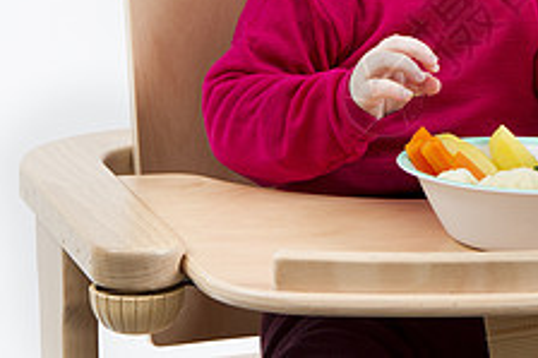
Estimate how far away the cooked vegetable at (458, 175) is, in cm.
130.9
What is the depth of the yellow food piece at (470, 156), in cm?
133.4
